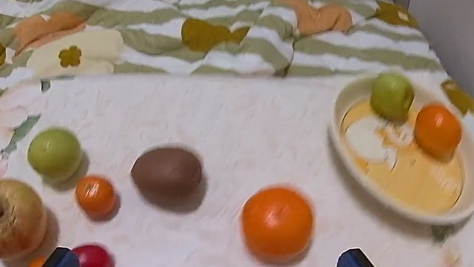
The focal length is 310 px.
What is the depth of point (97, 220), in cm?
26.4
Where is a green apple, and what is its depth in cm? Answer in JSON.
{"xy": [391, 95], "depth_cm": 28.5}
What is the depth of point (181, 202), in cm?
27.1
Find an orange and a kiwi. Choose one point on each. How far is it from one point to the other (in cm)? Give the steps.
Orange: at (437, 131), depth: about 25.4 cm
Kiwi: at (166, 171), depth: about 24.8 cm
Gap across the image: about 27.8 cm
Depth gap = 25.4 - 24.8 = 0.6 cm
Total distance = sqrt(gap across the image^2 + depth gap^2) = sqrt(27.8^2 + 0.6^2) = 27.8 cm
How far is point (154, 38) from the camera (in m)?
0.728
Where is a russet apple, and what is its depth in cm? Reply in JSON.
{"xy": [8, 218], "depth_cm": 20.7}
